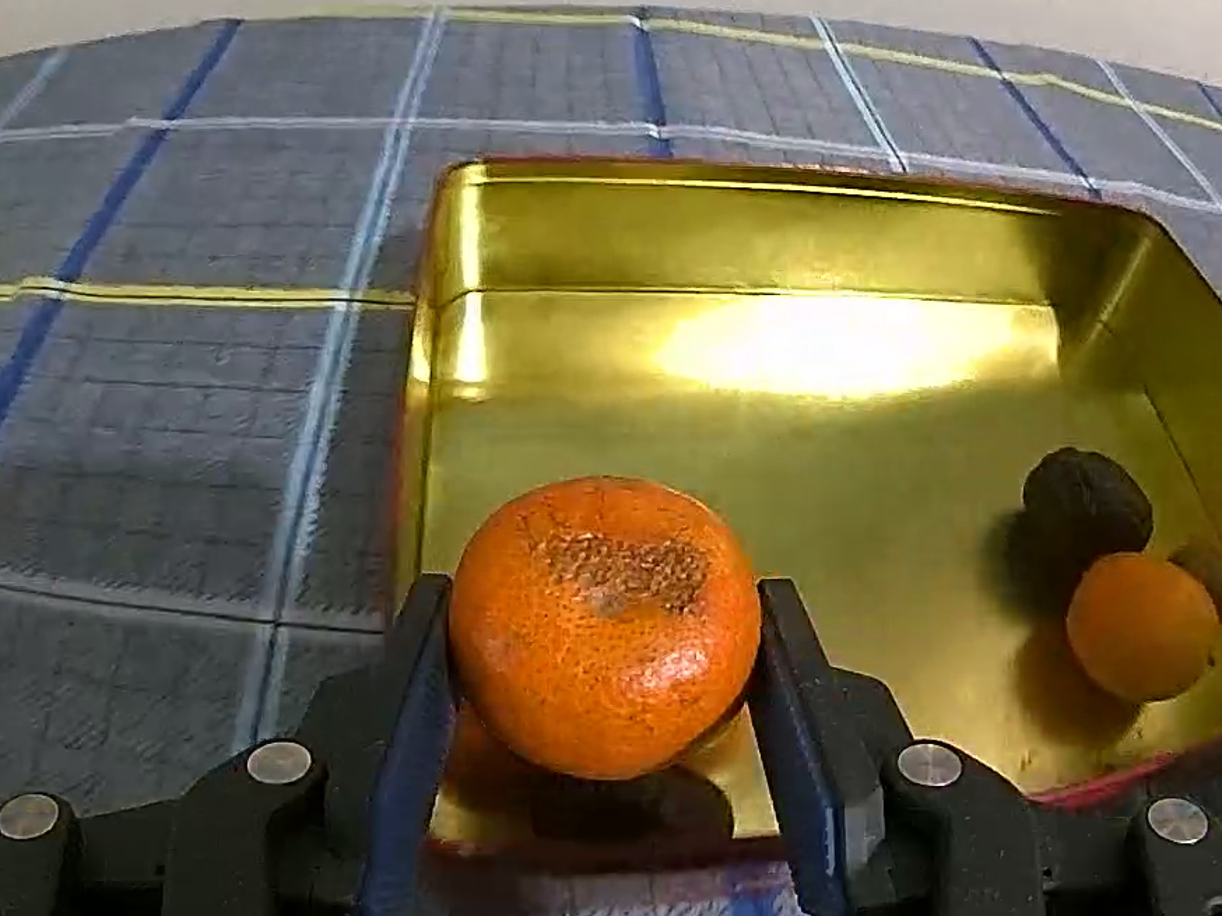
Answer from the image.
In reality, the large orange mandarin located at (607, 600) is 3.8 cm wide.
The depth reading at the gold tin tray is 25.3 cm.
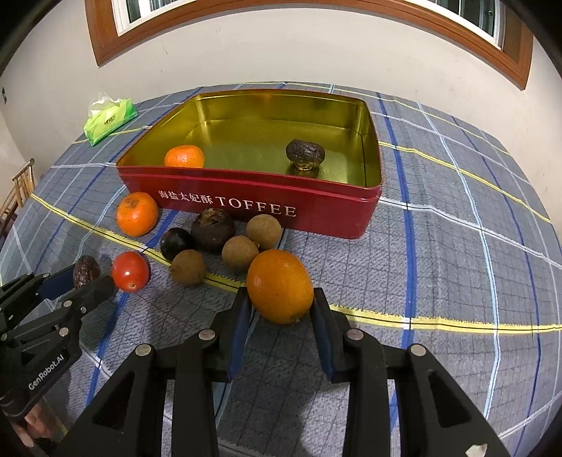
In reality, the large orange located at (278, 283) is 3.1 cm wide.
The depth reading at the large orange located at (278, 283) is 10.0 cm.
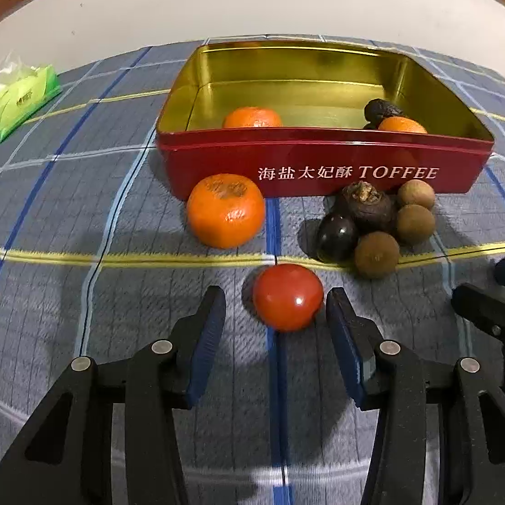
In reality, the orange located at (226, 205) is 4.0 cm wide.
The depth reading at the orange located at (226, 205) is 13.6 cm.
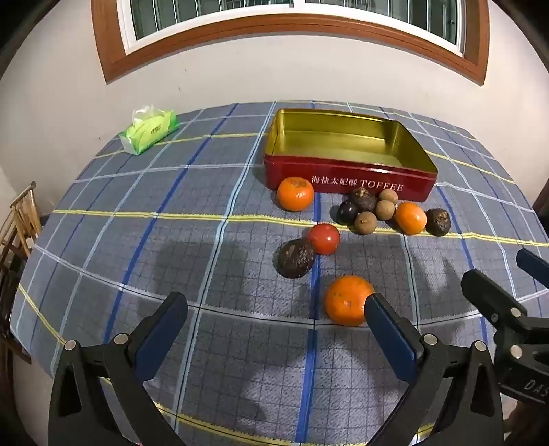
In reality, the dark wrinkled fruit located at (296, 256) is 3.3 cm wide.
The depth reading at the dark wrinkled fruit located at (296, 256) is 18.0 cm.
